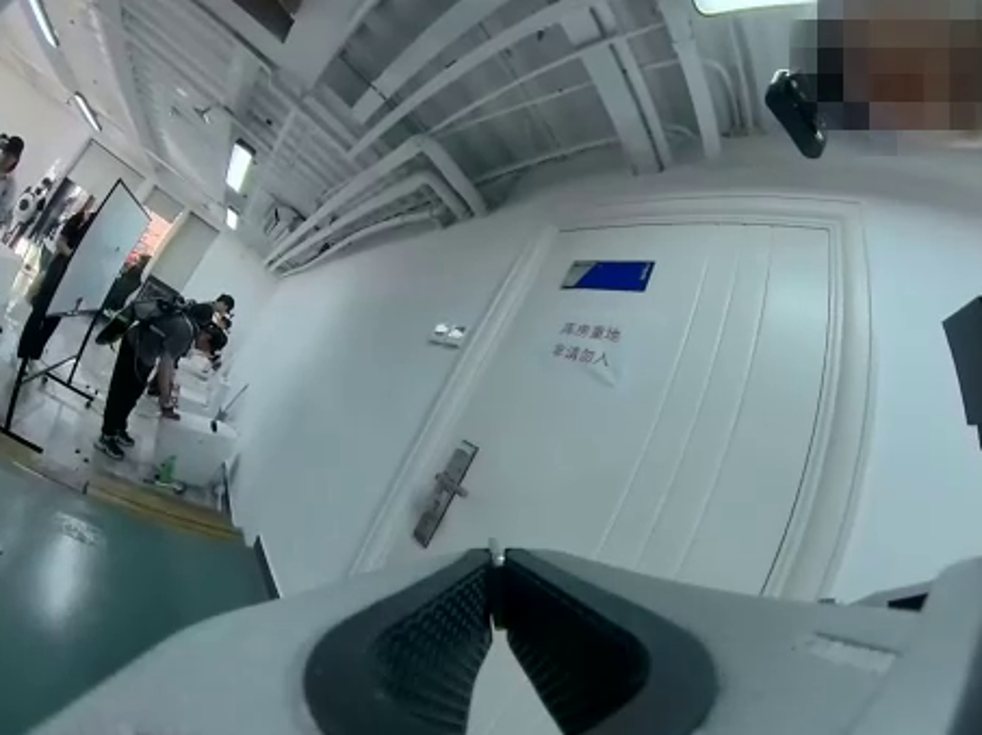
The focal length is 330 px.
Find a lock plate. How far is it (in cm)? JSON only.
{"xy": [447, 493], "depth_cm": 93.8}
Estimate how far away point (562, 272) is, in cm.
106.9
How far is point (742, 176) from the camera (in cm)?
76.9
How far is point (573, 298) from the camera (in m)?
0.985
